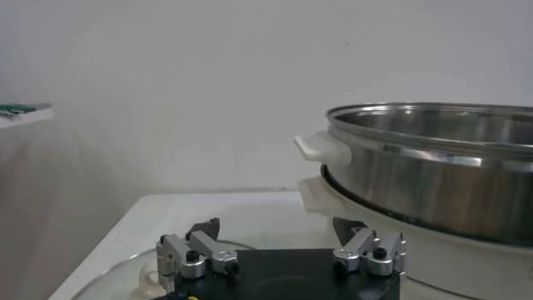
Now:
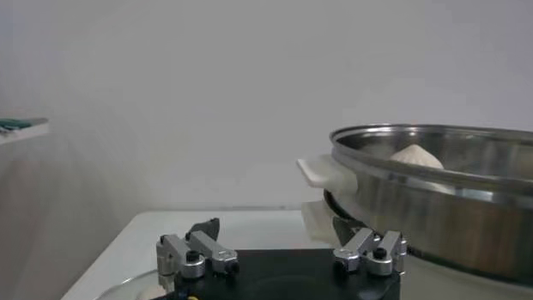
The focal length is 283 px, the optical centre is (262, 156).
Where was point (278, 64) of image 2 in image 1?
[276, 45]
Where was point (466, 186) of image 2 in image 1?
[457, 153]
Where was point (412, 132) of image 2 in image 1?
[407, 110]
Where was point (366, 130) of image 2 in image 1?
[362, 108]
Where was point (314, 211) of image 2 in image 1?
[311, 187]
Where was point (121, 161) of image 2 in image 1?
[122, 146]
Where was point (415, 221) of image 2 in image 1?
[408, 189]
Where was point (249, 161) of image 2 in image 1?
[249, 144]
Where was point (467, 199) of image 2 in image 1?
[458, 166]
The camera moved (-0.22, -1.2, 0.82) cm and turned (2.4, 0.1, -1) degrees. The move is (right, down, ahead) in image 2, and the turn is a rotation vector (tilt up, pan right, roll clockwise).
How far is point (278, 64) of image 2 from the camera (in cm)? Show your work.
In image 1: (276, 45)
Lens distortion: small
Without the rotation = (276, 45) rotated by (-2.4, -0.1, 1) degrees = (277, 59)
Shift in y = 59 - 64 = -5 px, too small to triangulate
Depth ~ 57.5 cm
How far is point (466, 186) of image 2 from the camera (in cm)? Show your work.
In image 1: (457, 153)
Lens distortion: small
Without the rotation = (457, 153) rotated by (-2.4, -0.1, 1) degrees = (456, 168)
Shift in y = 168 - 186 = -18 px
Pixels from centre = 168 - 156 = 12 px
Depth = (focal length * move down - pixels from centre * move ahead) / shift = (283 * (-1.2) - 12 * 0.82) / (-18) = (-339.6 - 9.84) / (-18) = -349.44 / (-18) = 19.4 cm
